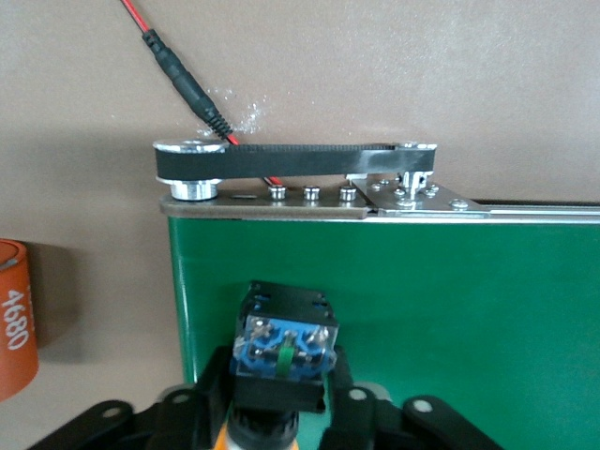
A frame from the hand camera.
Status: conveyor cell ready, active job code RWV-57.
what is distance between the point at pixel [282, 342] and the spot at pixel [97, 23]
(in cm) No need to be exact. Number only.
17
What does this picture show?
A black gripper holds a small device with a clear and blue face over a green conveyor-like surface, with a black belt running around two metal pulleys along its edge.
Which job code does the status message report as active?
RWV-57
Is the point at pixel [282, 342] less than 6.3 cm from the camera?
no
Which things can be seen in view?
A green surface, a black belt on metal pulleys, screws, a red wire with a black connector, an orange cylinder, a black gripper and a small device with a clear and blue face.
